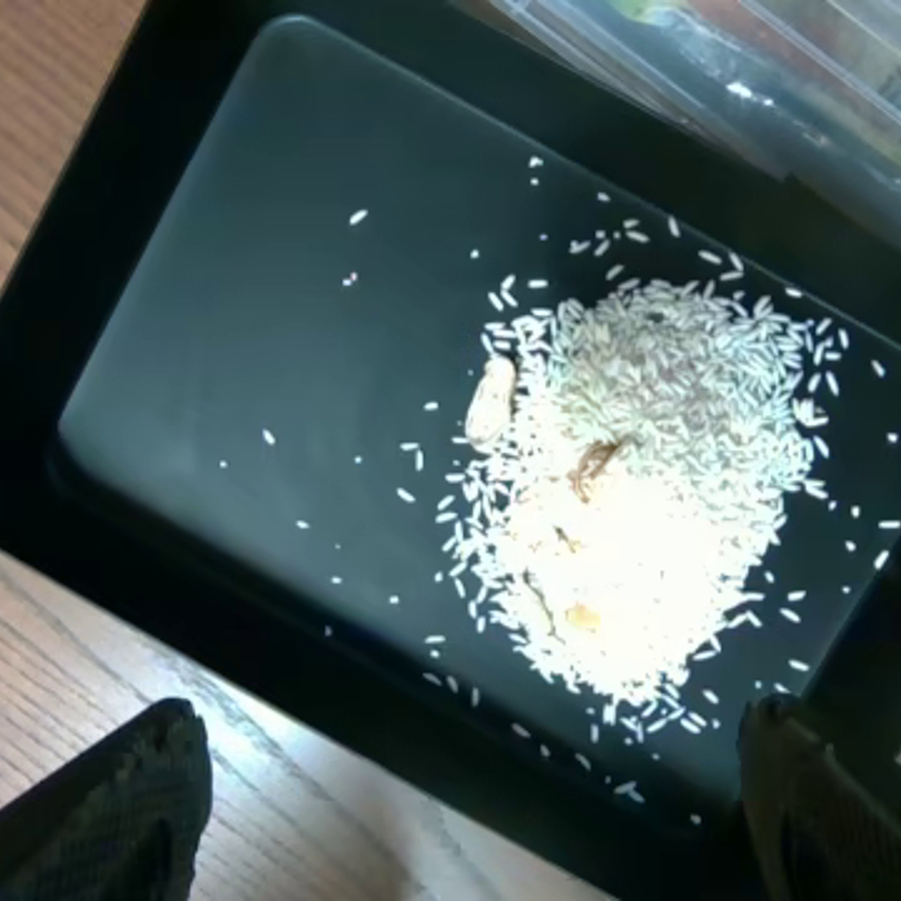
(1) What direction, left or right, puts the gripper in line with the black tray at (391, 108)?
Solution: left
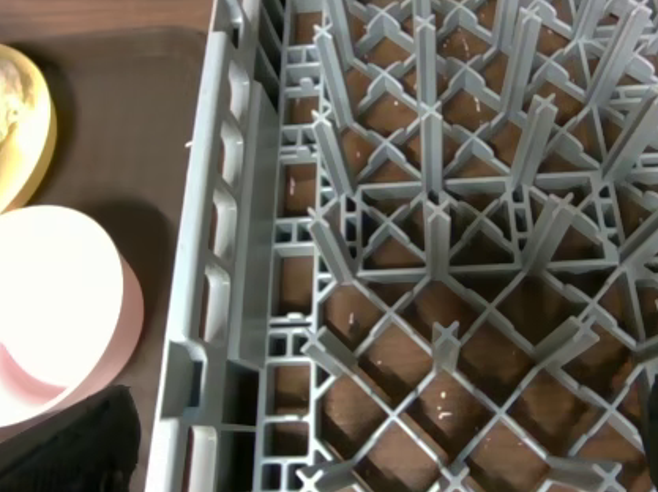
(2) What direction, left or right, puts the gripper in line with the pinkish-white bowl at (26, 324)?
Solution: left
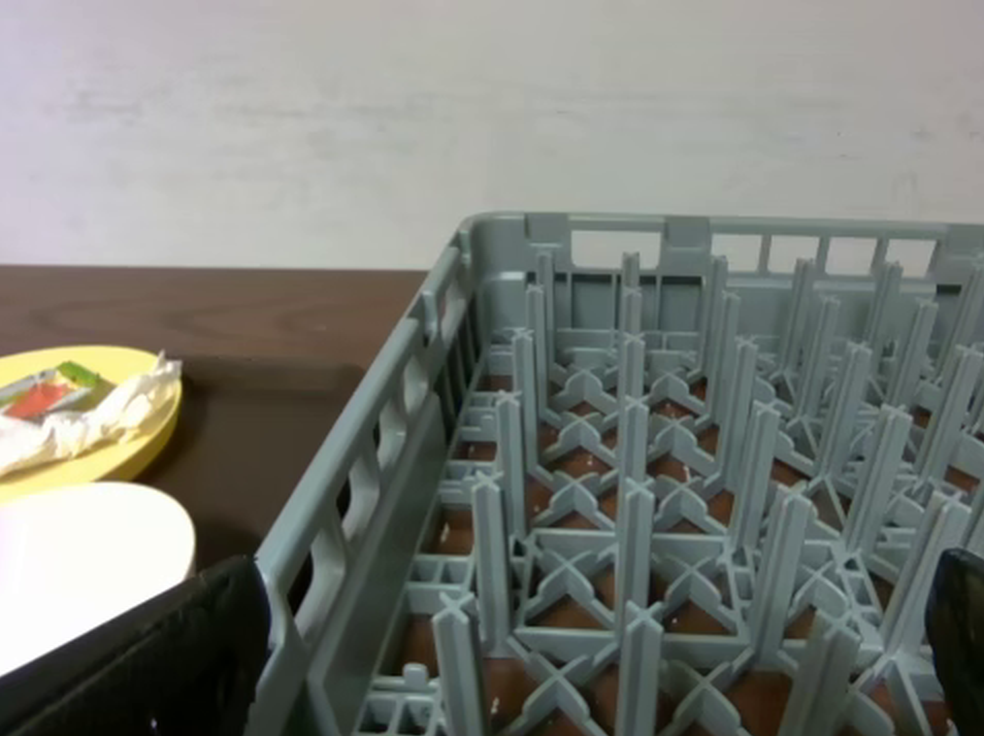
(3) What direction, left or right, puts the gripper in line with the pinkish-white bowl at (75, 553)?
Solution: left
